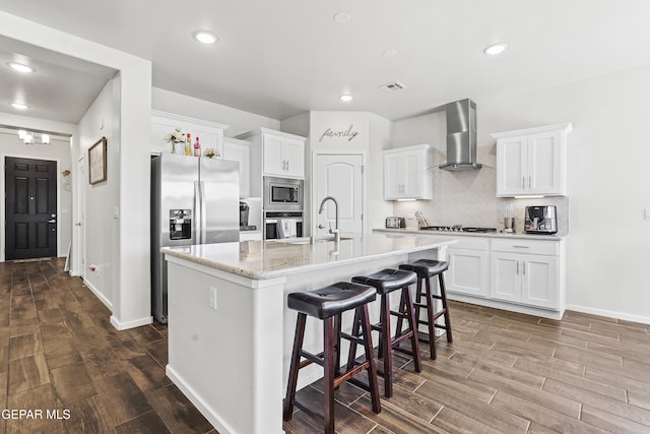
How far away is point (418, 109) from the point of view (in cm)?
493

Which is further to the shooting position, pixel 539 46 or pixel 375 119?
pixel 375 119

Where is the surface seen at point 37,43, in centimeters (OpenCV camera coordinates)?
(-233, -140, 265)

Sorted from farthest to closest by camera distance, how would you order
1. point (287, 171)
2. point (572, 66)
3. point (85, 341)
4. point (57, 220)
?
point (57, 220) → point (287, 171) → point (572, 66) → point (85, 341)

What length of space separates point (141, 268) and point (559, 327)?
167 inches

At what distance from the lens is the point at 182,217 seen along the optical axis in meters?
3.41

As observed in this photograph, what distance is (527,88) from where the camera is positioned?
13.5 ft

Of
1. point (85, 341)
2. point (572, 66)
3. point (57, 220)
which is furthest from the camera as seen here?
point (57, 220)

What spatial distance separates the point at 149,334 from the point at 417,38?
3.63 m

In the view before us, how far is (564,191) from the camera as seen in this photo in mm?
3736

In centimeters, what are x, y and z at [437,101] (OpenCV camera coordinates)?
(157, -162, 457)

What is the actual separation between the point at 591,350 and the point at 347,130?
387cm

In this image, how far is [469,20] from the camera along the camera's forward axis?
2643mm

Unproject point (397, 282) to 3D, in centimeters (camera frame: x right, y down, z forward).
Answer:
(47, 42, 212)

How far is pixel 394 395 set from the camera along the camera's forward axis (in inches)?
80.3

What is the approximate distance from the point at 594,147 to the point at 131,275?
519cm

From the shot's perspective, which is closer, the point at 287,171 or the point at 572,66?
the point at 572,66

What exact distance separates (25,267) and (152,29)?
597cm

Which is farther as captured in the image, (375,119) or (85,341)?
(375,119)

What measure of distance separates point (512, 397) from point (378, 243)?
4.23 feet

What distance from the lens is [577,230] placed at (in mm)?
3844

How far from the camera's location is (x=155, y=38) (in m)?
2.89

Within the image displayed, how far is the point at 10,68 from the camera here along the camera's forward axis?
3447 mm
